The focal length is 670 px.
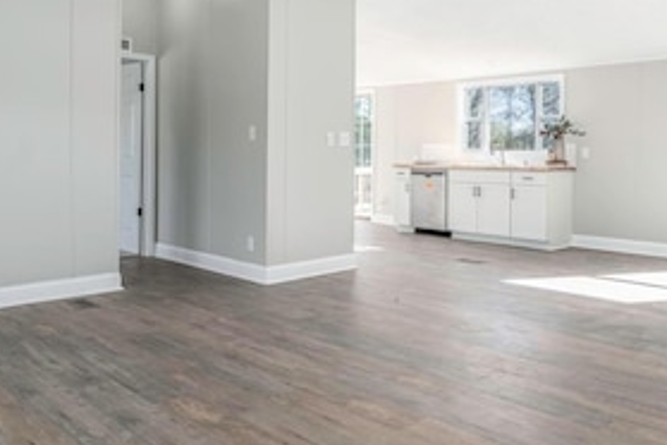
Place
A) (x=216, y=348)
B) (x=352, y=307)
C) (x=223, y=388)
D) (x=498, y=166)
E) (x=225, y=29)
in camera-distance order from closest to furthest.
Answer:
(x=223, y=388), (x=216, y=348), (x=352, y=307), (x=225, y=29), (x=498, y=166)

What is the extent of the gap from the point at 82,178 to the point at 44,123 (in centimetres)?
48

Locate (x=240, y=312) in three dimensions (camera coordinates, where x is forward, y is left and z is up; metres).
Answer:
(4.56, 0.62, -0.57)

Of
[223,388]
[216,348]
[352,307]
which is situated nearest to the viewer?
[223,388]

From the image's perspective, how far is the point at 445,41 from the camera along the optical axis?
24.4 ft

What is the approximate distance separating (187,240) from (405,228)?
3.63 meters

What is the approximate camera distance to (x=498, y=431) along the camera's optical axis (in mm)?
2711

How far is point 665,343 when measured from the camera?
3.90 meters

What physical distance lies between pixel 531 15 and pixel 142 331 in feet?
15.1

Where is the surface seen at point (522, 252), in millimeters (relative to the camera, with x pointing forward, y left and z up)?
(7383, -2090, -297)

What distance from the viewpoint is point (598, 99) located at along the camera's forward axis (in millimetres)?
7568

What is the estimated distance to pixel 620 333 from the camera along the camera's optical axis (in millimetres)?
4093

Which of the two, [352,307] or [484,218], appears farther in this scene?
[484,218]

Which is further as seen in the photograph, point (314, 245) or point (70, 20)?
point (314, 245)

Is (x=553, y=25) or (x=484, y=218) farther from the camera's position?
(x=484, y=218)

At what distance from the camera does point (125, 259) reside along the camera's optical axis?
6.50 metres

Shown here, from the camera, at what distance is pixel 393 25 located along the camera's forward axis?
7.18m

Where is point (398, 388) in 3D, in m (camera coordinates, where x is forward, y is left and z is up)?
(3.18, -0.30, -0.75)

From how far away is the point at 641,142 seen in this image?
7.24m

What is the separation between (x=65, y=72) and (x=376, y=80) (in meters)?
5.72

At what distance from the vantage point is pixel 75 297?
16.1 feet

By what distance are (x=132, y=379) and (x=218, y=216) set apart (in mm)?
2699

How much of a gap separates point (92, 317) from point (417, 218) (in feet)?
17.1
